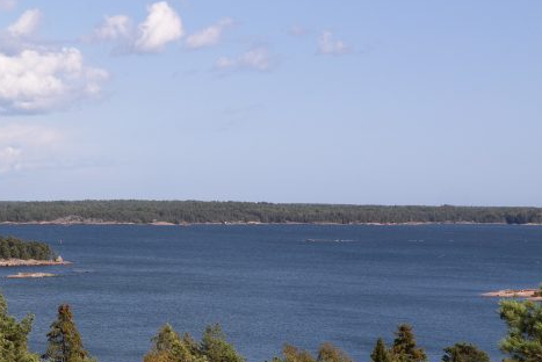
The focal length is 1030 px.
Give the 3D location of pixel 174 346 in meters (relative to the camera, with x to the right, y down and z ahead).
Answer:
(-2.50, 4.29, 26.82)

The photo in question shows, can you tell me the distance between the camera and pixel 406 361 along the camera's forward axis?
4644 cm

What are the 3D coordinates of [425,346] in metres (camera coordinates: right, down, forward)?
(11.03, 11.83, 74.02)

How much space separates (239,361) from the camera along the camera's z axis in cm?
3715

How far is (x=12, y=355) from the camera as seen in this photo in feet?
88.0

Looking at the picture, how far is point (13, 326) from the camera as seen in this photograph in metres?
32.1

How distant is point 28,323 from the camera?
3449 centimetres

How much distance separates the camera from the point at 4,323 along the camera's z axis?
3147 centimetres

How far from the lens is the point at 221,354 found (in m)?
35.6

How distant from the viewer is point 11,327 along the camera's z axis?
105 feet

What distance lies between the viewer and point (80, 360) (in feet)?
132

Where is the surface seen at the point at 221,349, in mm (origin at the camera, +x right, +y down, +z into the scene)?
(-1715, 5806, 35551)
